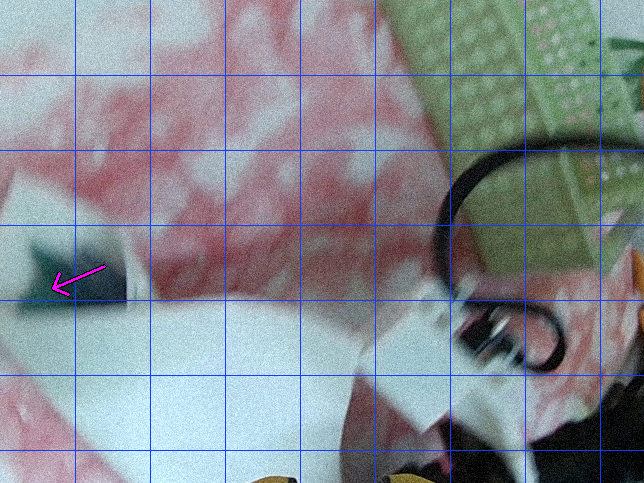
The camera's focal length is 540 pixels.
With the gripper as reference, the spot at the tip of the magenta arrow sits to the left.
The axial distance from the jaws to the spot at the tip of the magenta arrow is 0.088 meters.
